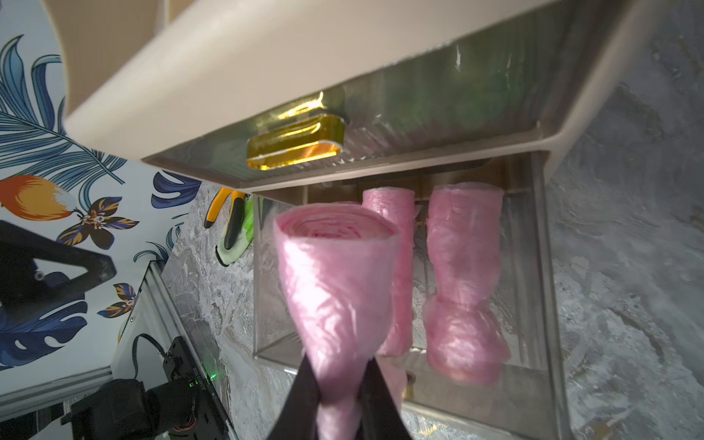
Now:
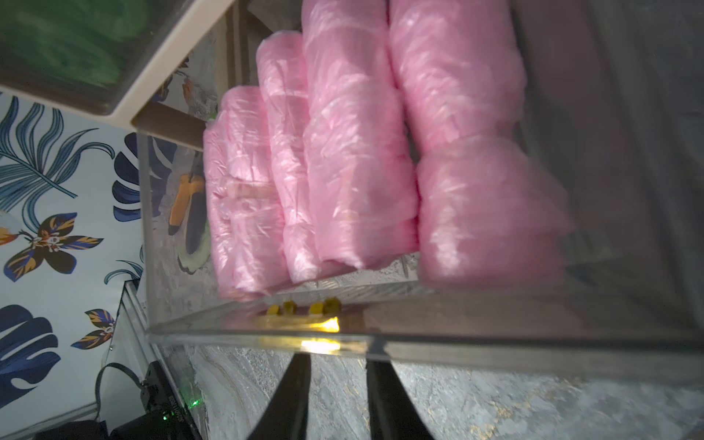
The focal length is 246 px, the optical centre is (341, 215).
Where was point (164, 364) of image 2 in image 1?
[188, 339]
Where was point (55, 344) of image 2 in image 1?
[85, 310]
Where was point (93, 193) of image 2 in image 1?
[138, 181]
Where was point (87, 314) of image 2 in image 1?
[115, 286]
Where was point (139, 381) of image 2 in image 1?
[164, 351]
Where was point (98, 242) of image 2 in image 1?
[134, 225]
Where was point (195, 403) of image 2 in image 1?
[215, 375]
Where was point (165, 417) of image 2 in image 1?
[191, 385]
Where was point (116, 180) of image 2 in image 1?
[157, 172]
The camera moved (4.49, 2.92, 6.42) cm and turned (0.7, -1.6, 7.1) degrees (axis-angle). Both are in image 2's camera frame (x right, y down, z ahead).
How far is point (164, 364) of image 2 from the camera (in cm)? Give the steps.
Same point in image 1: (188, 339)
Lens distortion: small, but non-square pixels can throw off triangulation
Depth ~ 40.0 cm
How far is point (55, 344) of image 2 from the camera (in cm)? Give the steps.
Same point in image 1: (85, 310)
Lens distortion: small, but non-square pixels can throw off triangulation
Depth ~ 46.5 cm
